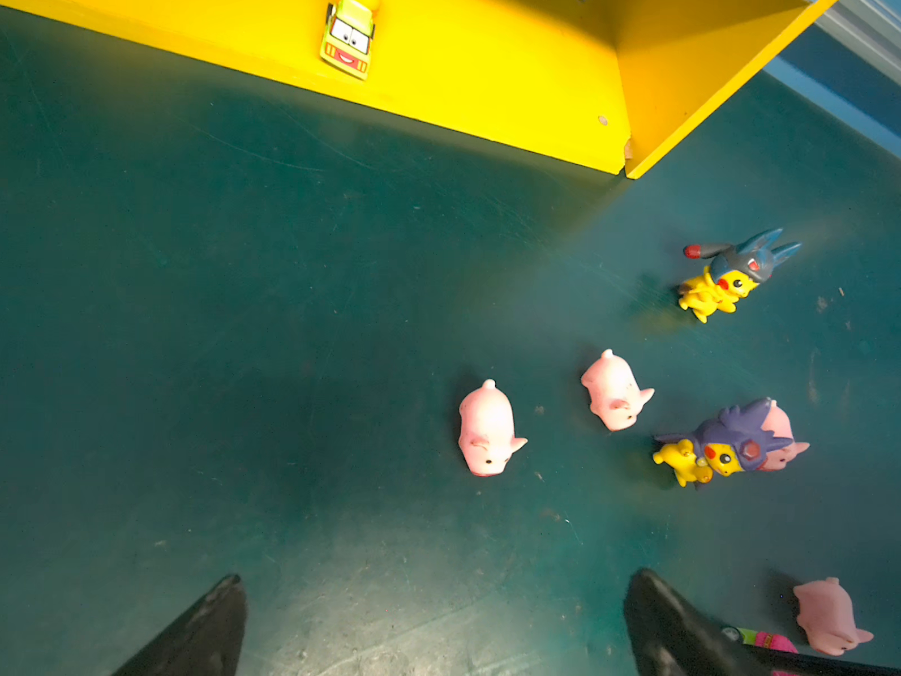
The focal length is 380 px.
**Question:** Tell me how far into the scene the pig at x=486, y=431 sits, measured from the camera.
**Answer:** 206 mm

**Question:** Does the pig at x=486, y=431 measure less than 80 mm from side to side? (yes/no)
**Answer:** yes

